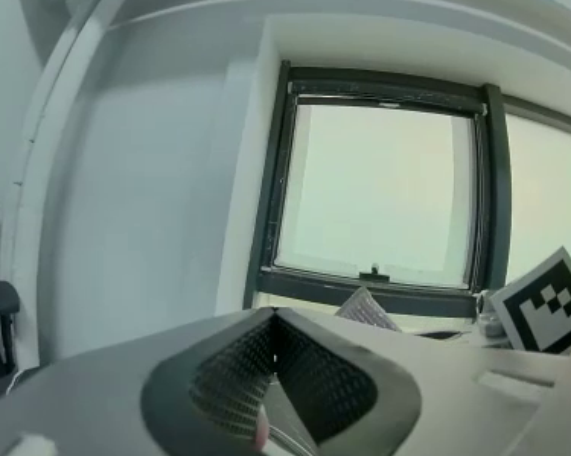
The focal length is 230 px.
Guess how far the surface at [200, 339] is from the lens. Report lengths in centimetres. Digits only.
8.0
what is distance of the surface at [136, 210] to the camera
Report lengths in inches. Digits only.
25.9
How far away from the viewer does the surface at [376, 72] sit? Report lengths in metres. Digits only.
0.811
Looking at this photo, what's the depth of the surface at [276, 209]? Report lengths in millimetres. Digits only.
867
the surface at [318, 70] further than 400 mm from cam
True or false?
True.
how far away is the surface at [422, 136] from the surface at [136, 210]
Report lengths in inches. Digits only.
44.4
